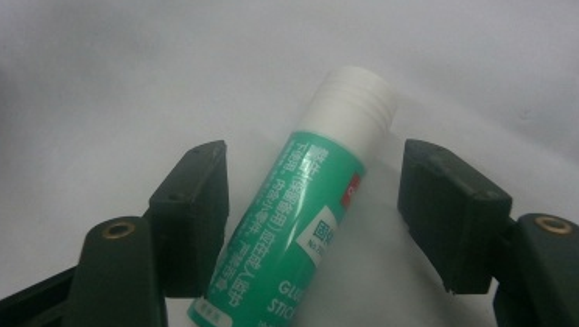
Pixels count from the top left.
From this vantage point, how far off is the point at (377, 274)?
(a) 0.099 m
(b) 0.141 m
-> (a)
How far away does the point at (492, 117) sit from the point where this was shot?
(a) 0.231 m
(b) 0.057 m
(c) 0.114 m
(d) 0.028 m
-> (c)
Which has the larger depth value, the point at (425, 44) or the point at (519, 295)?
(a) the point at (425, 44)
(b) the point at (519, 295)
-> (a)
